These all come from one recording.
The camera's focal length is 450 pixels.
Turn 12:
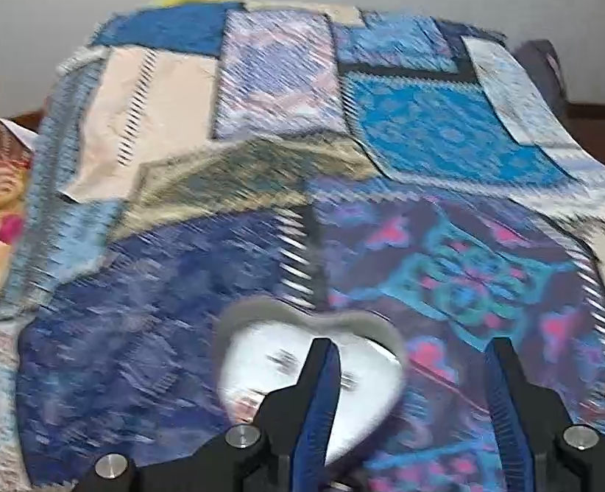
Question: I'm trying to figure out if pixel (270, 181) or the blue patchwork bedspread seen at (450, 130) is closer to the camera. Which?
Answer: Pixel (270, 181).

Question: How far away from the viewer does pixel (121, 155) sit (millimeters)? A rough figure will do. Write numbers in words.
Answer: Four hundred eighty-one millimetres.

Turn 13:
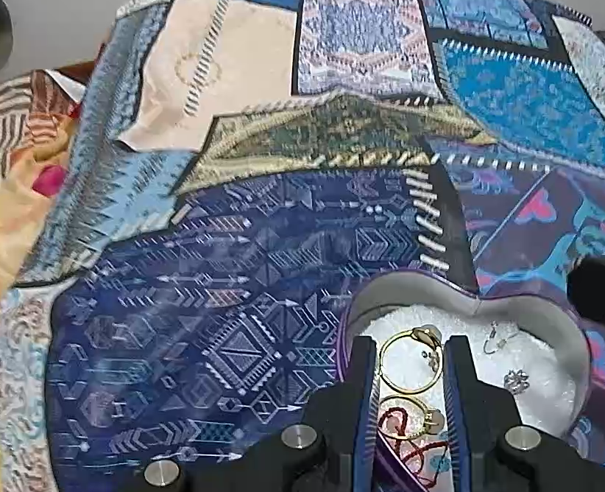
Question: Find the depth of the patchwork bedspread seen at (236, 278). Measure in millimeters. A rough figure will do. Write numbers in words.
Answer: Two hundred nine millimetres.

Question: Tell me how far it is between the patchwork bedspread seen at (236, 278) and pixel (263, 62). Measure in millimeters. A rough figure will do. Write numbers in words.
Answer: Three hundred fifty-one millimetres.

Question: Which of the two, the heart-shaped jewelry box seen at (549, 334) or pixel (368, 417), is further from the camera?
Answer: The heart-shaped jewelry box seen at (549, 334).

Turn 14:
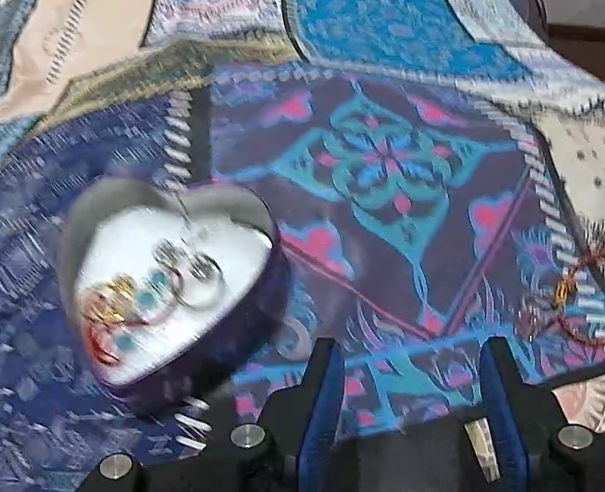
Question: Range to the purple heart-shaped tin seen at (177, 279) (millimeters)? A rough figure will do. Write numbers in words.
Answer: One hundred seventy-nine millimetres.

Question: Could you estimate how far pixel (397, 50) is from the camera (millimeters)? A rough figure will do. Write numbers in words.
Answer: Four hundred thirty-eight millimetres.

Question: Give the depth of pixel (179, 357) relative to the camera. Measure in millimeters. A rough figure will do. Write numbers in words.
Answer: One hundred fifty-two millimetres.

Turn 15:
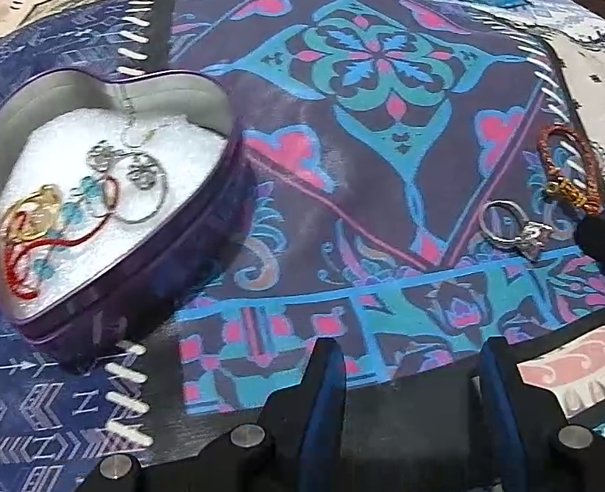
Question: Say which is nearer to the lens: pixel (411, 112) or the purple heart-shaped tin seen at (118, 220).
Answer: The purple heart-shaped tin seen at (118, 220).

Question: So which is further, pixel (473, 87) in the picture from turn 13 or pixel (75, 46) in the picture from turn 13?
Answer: Pixel (75, 46) in the picture from turn 13.

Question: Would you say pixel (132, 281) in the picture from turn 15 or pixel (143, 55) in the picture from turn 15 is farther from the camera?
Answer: Pixel (143, 55) in the picture from turn 15.

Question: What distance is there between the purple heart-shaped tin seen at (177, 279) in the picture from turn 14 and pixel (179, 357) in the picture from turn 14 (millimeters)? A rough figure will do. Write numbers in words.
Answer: Thirty-seven millimetres.

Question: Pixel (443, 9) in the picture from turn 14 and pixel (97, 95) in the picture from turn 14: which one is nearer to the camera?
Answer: Pixel (97, 95) in the picture from turn 14.

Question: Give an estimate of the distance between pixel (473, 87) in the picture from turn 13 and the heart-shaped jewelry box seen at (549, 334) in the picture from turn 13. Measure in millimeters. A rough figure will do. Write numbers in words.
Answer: Four hundred four millimetres.

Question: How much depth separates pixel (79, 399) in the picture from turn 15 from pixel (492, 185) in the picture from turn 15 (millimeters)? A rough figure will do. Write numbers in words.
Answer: Fifty-one millimetres.

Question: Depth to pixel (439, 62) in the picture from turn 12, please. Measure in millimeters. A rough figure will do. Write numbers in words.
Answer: Six hundred forty-five millimetres.

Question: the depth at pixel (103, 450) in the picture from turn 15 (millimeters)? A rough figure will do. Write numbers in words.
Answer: One hundred twelve millimetres.

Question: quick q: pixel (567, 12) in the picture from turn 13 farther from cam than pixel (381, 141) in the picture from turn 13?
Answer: Yep.

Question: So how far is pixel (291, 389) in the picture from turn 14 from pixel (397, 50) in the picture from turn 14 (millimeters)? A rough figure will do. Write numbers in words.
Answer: Four hundred twenty-six millimetres.

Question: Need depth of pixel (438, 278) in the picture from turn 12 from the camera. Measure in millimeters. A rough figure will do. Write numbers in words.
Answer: Two hundred seventy millimetres.

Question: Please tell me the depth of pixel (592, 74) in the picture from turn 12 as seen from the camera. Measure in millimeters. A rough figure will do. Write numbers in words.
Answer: One thousand five hundred twenty-seven millimetres.

